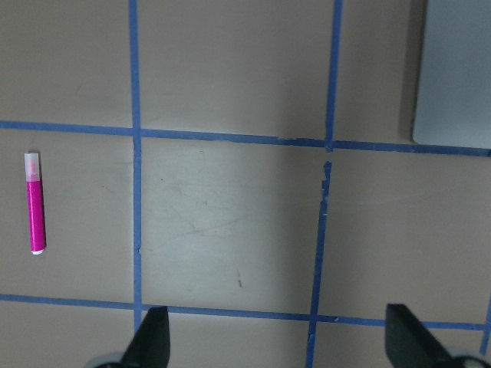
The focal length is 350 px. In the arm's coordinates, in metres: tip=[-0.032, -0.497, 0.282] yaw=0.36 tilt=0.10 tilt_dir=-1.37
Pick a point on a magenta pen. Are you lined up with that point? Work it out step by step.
Magenta pen: at (31, 159)
Going straight down, the gripper lands at: (261, 184)
Error right in the image ≈ -0.278 m
Error up in the image ≈ 0.034 m
Image right, in the arm's axes = (cos(yaw), sin(yaw)) = (cos(0.36), sin(0.36)) = (0.936, 0.352)
Image up, in the arm's axes = (-sin(yaw), cos(yaw)) = (-0.352, 0.936)
Move = error right × image right + error up × image up = -0.278 × (0.936, 0.352) + 0.034 × (-0.352, 0.936) = (-0.272, -0.066) m
New position = tip + move = (-0.032, -0.497) + (-0.272, -0.066) = (-0.304, -0.563) m
Length of the move = √((-0.272)² + (-0.066)²) = 0.280 m
Lined up (within 0.02 m)? 0.280 ≥ 0.02, so no
